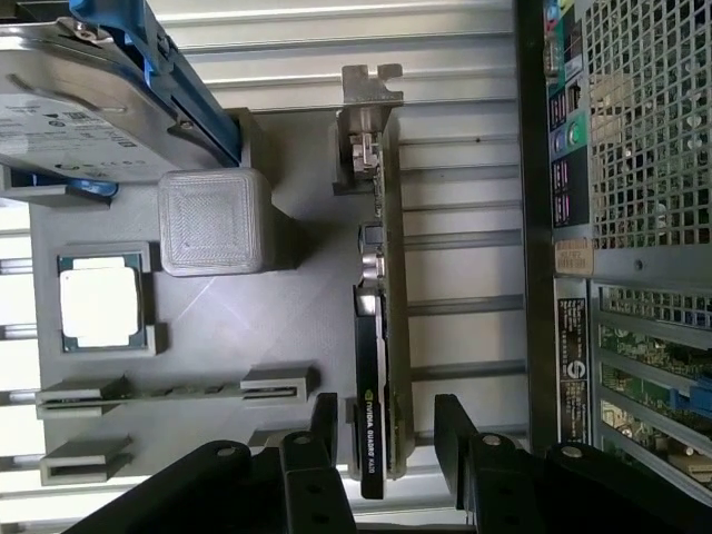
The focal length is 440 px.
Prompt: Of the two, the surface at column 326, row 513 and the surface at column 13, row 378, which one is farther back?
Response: The surface at column 13, row 378

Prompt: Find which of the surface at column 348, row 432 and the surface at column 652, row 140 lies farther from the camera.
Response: The surface at column 348, row 432

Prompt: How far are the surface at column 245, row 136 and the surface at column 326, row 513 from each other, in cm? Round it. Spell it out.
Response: Eighteen centimetres

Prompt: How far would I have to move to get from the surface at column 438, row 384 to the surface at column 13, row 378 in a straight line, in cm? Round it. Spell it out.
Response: Twenty-six centimetres

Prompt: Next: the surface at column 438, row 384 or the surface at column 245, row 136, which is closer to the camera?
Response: The surface at column 245, row 136

